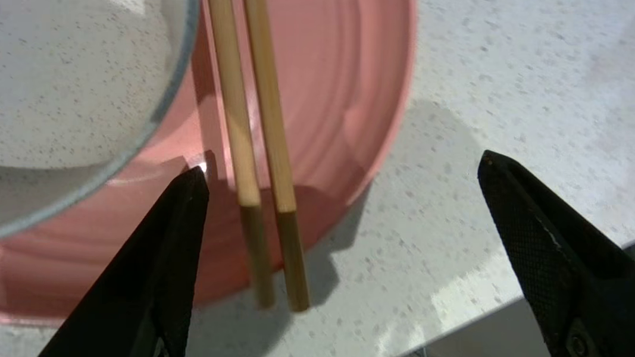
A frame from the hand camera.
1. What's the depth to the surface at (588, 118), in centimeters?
22.8
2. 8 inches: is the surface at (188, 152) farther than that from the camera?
No
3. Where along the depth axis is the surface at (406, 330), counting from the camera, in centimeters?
18.1
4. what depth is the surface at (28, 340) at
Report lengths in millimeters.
134
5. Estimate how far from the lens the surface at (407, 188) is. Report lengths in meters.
0.181
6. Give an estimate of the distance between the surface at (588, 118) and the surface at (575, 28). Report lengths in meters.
0.052
